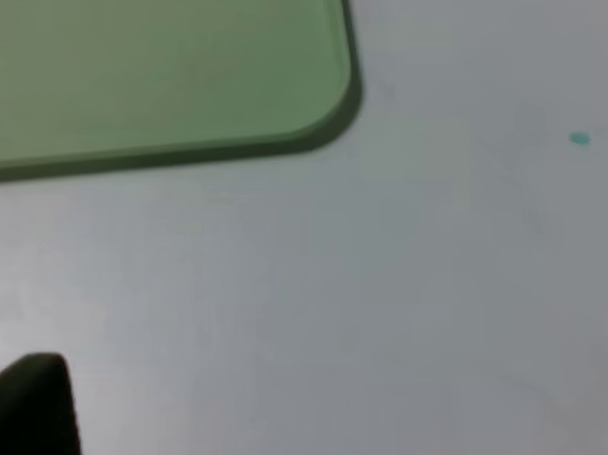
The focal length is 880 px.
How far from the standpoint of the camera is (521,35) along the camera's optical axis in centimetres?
39.8

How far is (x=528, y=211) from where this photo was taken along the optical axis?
36.8 cm

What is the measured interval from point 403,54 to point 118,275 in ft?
0.519

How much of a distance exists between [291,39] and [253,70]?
0.023m

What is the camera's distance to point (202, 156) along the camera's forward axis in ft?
1.262

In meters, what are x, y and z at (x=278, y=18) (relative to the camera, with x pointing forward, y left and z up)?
(0.405, 0.012, 0.096)

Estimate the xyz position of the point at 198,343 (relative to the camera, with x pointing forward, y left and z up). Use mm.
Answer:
(355, 41, -46)

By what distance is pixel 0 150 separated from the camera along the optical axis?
388 millimetres

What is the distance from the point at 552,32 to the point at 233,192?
163 millimetres

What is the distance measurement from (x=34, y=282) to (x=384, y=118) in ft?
0.529

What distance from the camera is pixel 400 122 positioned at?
385 millimetres

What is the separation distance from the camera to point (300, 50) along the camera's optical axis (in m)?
0.398

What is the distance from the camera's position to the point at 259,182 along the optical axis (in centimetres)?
37.9

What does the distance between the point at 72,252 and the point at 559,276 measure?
200 millimetres

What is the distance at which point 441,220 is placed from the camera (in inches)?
14.50

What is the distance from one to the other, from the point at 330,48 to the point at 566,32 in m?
0.109

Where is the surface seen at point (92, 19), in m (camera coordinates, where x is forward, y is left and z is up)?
(0.409, 0.096, 0.095)

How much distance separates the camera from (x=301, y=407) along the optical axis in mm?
344
